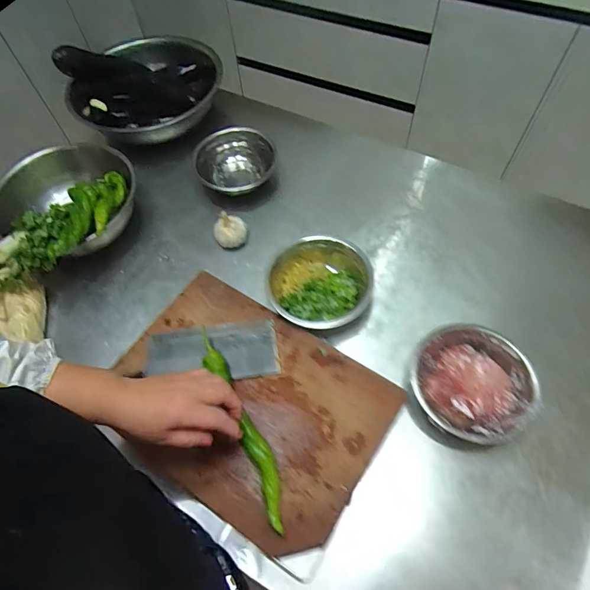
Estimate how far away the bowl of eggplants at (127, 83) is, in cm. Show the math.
Opposite edges: (65, 98), (220, 84)
Real size: about 36.3 cm
Apparent size = sqrt((220 - 65)^2 + (98 - 84)^2) = 156 px
Focal length: about 410 px
Depth = focal length * real size / apparent size = 410 * 36.3 / 156 = 95.4 cm
